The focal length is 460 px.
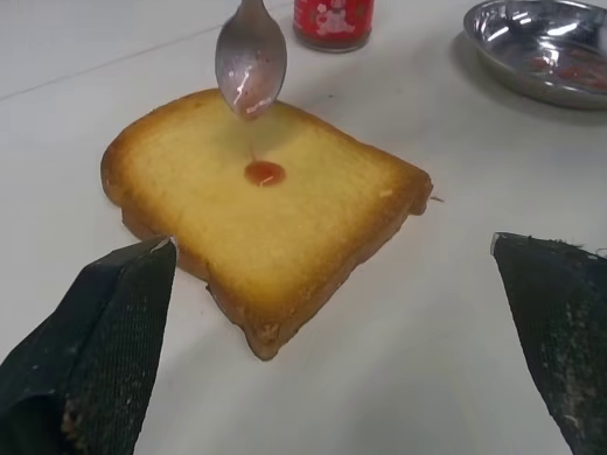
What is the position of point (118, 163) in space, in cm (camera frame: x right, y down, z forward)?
(-8.4, -2.9, 20.8)

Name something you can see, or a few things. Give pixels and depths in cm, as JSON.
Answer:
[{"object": "red jam", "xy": [264, 174], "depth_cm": 20.6}, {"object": "bread slice", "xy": [264, 209], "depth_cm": 19.1}, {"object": "spoon", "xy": [249, 43], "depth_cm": 17.1}]

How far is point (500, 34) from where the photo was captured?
336 millimetres

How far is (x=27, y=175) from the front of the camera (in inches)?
8.84

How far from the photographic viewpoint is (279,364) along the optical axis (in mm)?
166

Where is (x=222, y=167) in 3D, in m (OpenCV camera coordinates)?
(-0.037, -0.027, 0.209)

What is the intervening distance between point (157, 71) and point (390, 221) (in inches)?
7.63

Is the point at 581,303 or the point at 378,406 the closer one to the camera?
the point at 581,303

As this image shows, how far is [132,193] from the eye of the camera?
197 millimetres

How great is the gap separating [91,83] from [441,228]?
0.23 meters

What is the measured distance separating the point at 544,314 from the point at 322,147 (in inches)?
5.93

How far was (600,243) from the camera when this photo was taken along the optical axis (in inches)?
8.32

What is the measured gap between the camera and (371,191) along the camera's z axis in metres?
0.20

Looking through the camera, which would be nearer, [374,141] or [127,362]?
[127,362]

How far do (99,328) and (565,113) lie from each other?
0.30 m

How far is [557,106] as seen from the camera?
0.948 feet

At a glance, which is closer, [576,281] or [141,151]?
[576,281]

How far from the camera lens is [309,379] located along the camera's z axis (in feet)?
0.53
